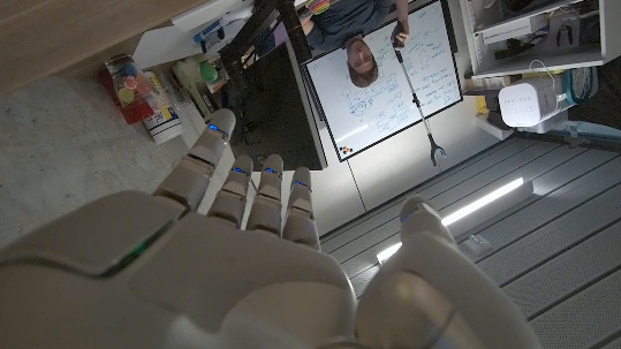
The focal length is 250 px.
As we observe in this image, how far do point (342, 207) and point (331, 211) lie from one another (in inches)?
4.74

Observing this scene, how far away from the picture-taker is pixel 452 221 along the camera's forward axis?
1829 millimetres

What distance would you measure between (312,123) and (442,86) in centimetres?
186.2

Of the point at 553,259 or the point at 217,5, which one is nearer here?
the point at 217,5

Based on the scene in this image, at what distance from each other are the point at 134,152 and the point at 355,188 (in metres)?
2.00

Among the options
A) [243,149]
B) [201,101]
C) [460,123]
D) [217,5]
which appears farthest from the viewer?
[460,123]

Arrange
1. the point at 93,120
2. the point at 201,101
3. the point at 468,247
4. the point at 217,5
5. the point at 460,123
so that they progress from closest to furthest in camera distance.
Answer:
the point at 217,5 < the point at 93,120 < the point at 201,101 < the point at 468,247 < the point at 460,123

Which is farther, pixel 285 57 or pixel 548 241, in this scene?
pixel 548 241

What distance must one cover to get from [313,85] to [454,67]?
4.006 ft

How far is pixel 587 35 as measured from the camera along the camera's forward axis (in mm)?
1556

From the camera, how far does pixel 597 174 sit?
1795 mm

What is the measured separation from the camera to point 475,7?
6.931 ft

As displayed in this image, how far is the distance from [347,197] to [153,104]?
194.6cm

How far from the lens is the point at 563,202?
1722 mm

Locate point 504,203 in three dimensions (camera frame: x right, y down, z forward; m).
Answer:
(1.436, 0.197, 1.873)

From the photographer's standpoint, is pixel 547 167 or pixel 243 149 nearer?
pixel 243 149

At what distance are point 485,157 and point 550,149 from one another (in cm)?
48.5

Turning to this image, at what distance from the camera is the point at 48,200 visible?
0.47 m

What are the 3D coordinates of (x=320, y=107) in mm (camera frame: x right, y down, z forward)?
(83, -486, 2000)

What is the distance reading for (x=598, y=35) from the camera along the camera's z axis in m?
1.51

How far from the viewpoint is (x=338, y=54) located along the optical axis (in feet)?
6.26

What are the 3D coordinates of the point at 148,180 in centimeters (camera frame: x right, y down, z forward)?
(-50.0, 1.6, 79.5)

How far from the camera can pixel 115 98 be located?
0.75 metres
